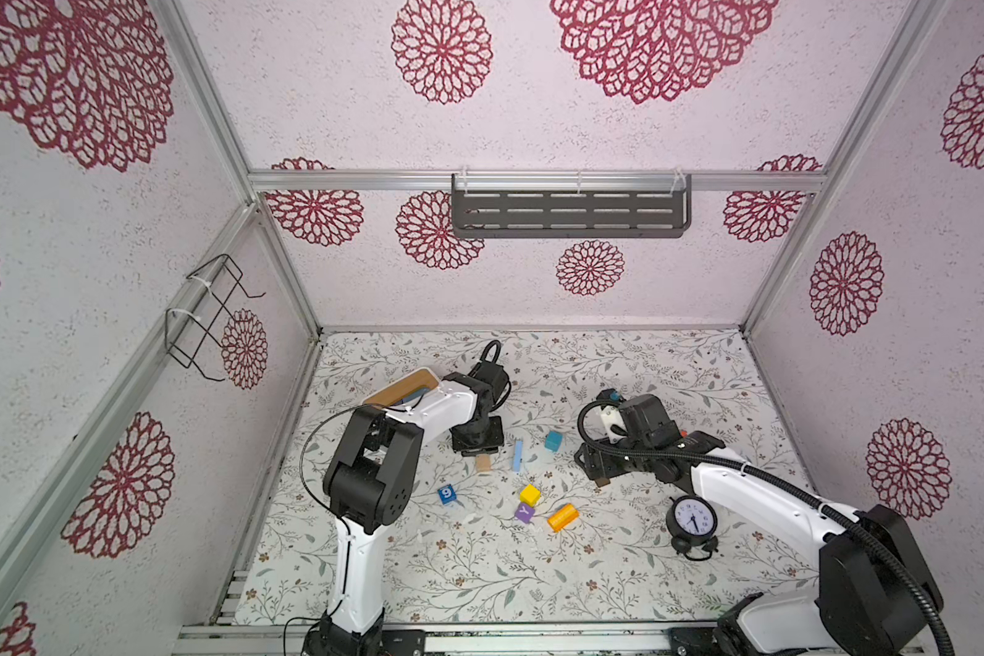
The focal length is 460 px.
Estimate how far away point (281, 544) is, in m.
0.876
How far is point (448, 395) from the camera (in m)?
0.679
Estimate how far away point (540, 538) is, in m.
0.882
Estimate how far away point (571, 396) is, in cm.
110.3
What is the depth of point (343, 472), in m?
0.558
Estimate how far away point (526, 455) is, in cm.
99.8
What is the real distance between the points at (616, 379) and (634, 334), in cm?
16.9
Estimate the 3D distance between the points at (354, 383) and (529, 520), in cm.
54.1
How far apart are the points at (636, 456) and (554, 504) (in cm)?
26.8
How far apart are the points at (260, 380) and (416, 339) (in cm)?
37.7
